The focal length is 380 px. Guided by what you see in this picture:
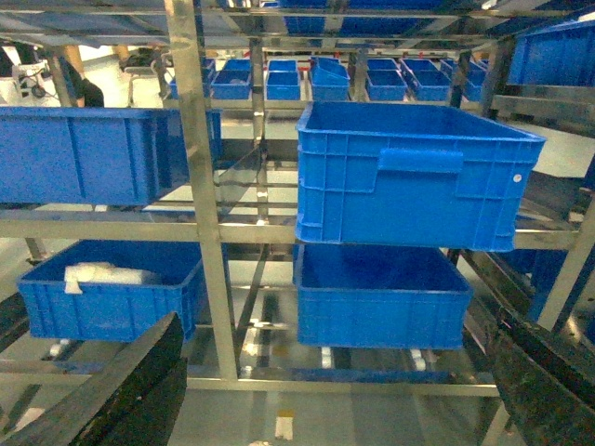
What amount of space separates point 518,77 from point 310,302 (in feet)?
3.151

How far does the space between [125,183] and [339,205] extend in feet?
1.354

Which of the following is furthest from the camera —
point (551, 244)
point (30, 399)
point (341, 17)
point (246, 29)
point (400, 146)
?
point (30, 399)

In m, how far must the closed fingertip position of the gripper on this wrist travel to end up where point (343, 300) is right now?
0.792

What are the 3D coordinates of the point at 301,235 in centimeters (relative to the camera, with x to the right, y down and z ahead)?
(-0.8, 0.2, 53.5)

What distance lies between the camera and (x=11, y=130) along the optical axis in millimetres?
645

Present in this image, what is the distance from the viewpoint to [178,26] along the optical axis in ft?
1.663

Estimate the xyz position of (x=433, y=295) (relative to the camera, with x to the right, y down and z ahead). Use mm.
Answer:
(294, 145, 880)

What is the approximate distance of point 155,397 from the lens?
0.083 m

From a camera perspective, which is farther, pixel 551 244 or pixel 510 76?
pixel 510 76

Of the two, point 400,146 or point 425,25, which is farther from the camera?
point 425,25

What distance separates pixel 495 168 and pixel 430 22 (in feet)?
1.670

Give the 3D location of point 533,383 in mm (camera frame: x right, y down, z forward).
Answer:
(50, 33, 84)

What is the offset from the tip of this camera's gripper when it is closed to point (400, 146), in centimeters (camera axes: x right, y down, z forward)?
(10.7, -13.2, 36.9)

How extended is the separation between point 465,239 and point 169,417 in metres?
0.505

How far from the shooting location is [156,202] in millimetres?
740

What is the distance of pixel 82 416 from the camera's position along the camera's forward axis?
6.4 cm

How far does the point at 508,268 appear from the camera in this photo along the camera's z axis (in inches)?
45.76

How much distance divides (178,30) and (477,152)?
0.429 metres

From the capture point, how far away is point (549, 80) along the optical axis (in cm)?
102.4

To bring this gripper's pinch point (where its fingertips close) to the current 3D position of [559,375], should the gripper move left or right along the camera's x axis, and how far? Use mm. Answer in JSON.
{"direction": "right", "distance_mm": 43}

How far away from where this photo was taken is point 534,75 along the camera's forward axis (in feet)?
3.590

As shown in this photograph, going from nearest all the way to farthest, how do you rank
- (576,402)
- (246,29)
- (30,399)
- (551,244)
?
(576,402), (551,244), (246,29), (30,399)

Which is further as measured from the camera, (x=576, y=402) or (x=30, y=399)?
(x=30, y=399)

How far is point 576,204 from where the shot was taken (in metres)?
0.644

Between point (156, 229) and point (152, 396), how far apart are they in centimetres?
61.9

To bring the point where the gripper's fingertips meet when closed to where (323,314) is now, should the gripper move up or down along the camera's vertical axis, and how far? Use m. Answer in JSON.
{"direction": "down", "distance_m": 0.169}
